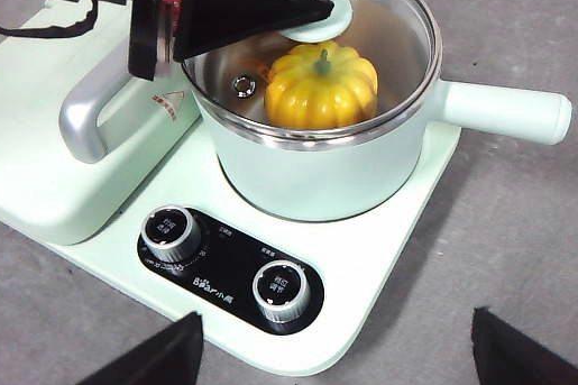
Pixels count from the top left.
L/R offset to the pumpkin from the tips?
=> left by 1.2 cm
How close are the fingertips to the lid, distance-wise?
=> 25.6 cm
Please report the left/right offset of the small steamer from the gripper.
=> left by 0.5 cm
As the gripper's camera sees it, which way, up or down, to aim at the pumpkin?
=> up
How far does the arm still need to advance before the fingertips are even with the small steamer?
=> 17.6 cm
